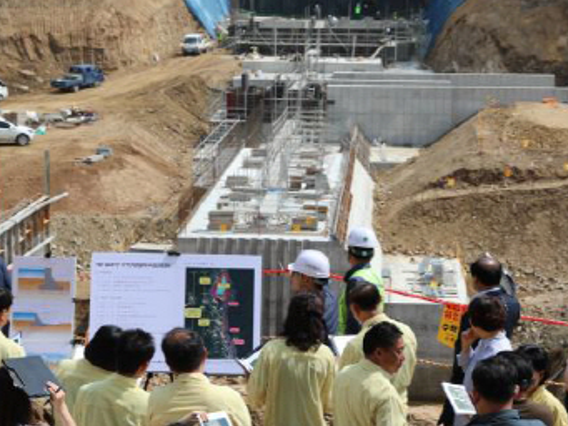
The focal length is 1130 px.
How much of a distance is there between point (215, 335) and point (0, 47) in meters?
36.9

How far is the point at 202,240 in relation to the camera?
1626 cm

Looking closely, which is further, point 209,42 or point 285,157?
point 209,42

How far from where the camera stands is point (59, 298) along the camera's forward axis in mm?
9589

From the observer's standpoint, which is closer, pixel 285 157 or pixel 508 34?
pixel 285 157

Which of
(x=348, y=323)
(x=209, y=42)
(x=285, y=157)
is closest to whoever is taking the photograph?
(x=348, y=323)

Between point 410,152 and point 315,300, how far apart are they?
24758mm

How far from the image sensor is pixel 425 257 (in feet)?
74.1

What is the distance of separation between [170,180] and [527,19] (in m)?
16.4

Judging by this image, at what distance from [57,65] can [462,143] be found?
2125 centimetres

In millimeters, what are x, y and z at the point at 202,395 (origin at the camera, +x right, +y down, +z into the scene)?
(-414, 925, 5693)

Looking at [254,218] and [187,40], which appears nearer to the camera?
[254,218]

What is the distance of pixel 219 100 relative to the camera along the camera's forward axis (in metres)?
34.7

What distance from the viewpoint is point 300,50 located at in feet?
155

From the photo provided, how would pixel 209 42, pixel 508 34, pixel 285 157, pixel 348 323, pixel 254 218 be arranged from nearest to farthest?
pixel 348 323
pixel 254 218
pixel 285 157
pixel 508 34
pixel 209 42

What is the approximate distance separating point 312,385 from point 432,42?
40960mm

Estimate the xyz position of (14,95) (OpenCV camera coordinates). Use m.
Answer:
(-10.01, -4.35, 42.18)

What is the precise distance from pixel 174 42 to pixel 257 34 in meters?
3.76

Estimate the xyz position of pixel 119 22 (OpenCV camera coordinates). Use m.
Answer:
(-6.58, -7.60, 45.42)

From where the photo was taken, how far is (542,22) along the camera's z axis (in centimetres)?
4135

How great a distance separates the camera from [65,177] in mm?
29398

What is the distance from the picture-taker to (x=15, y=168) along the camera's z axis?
3021cm

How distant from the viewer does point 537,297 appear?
70.4ft
